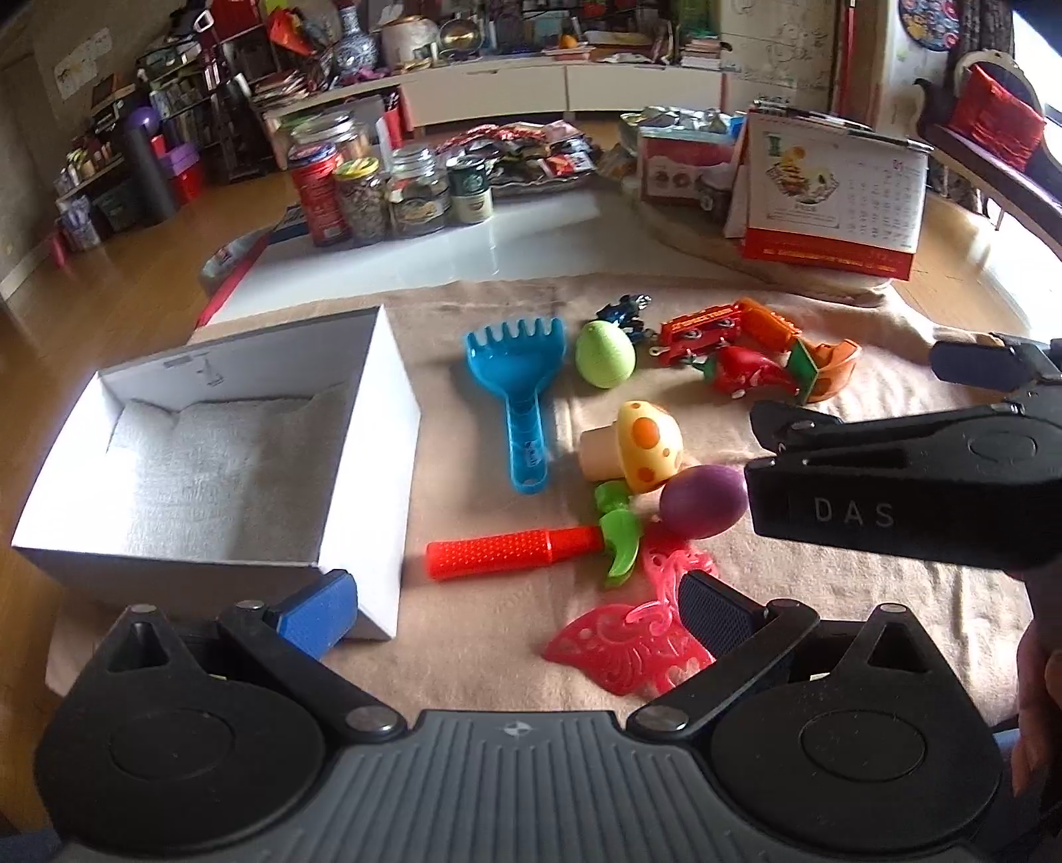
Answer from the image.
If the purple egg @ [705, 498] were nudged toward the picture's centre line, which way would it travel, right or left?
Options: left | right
left
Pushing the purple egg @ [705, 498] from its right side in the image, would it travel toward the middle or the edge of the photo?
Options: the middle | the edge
the middle
